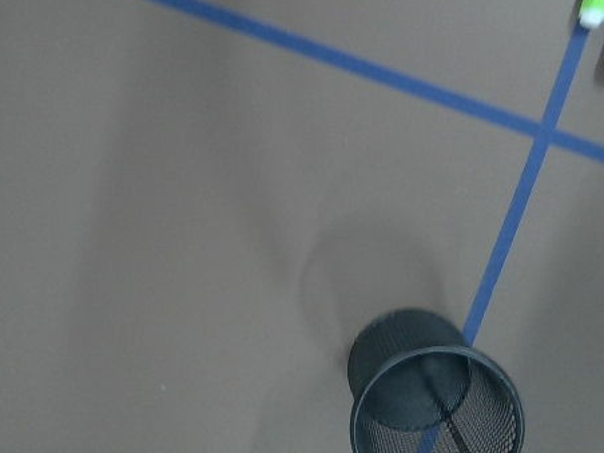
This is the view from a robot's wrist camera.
(1) Tell me how far it is between the surface at (409, 56) and the surface at (225, 157).
A: 13 centimetres
B: 21 centimetres
Solution: A
(2) What is the depth value of the surface at (585, 31)?
A: 39 centimetres
B: 19 centimetres
Solution: A
(3) In this picture, how far from the camera is the surface at (295, 7)?
A: 78 centimetres
B: 39 centimetres
C: 10 centimetres
D: 19 centimetres
Solution: B
